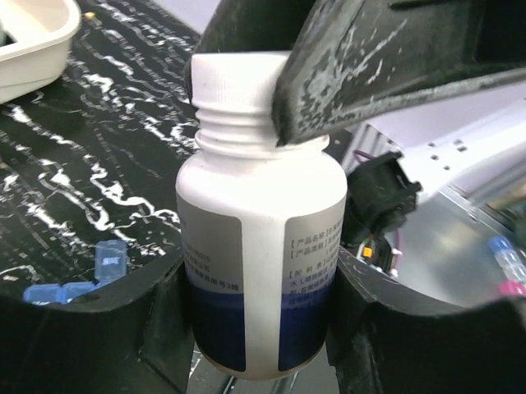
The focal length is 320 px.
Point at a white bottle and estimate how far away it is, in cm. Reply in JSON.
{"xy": [260, 205], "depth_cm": 7.5}
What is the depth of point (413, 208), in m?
0.38
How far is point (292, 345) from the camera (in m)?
0.10
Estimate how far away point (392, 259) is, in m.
0.50
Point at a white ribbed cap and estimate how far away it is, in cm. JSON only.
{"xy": [231, 82], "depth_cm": 6.9}
